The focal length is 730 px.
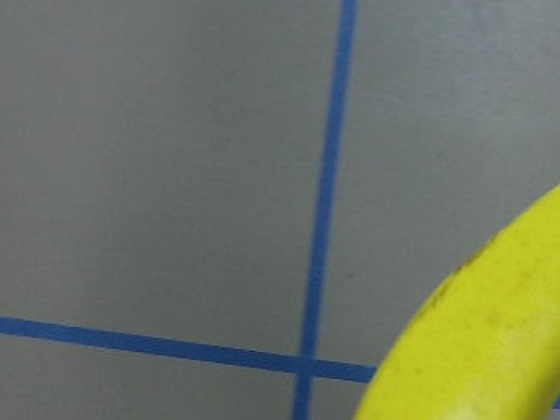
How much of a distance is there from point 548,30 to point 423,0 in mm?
82

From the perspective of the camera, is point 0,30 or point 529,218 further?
point 0,30

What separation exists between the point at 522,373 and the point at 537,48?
0.367m

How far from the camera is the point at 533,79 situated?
1.453ft

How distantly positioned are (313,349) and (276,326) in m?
0.026

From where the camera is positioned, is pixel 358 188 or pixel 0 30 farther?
pixel 0 30

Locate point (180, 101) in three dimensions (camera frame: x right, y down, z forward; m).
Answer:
(-0.063, -0.069, 0.470)

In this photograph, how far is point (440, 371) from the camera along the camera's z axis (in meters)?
0.125

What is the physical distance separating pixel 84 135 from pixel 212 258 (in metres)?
0.115

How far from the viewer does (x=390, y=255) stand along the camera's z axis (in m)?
0.443

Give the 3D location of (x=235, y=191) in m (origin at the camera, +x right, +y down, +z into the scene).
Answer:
(-0.027, -0.011, 0.459)

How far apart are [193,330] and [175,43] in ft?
0.600

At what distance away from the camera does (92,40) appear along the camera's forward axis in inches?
18.99

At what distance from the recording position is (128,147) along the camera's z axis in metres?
0.471

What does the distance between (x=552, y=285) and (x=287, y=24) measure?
14.34 inches

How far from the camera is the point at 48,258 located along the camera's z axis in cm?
47.0

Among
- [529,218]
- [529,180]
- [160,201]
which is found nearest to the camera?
[529,218]

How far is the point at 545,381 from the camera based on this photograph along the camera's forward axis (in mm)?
126

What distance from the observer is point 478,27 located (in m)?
0.451

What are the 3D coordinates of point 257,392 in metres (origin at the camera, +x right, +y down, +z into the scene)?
(-0.013, 0.109, 0.444)

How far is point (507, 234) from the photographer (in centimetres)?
14.1

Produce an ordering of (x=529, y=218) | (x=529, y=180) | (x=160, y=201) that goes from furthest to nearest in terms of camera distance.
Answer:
1. (x=160, y=201)
2. (x=529, y=180)
3. (x=529, y=218)
